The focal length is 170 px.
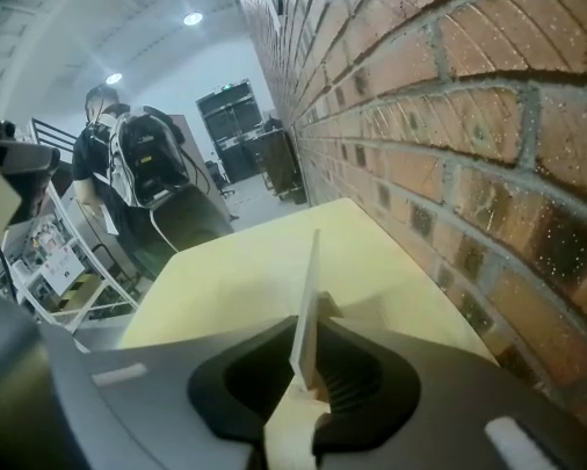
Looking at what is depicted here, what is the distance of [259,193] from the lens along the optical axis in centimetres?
378.0

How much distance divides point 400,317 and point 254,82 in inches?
245.81

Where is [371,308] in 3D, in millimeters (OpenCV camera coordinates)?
(100, 96, 203)

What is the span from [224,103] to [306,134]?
547.7 cm

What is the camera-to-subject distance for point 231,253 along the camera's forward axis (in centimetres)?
43.5

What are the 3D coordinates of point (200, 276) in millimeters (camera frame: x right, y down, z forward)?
(-225, 100, 392)

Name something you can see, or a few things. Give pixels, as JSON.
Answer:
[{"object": "pale card", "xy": [309, 289]}]

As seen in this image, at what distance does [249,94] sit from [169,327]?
240.74 inches

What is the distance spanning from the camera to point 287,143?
97.30 inches

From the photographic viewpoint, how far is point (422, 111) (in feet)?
0.393

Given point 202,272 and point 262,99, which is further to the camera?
point 262,99

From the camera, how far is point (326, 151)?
0.573m

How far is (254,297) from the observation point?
0.939ft

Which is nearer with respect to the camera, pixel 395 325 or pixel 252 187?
pixel 395 325

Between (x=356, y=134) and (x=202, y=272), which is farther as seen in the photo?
(x=202, y=272)

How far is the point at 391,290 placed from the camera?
21.2 centimetres

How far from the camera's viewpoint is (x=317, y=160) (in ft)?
2.671

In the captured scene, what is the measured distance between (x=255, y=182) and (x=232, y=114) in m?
2.419
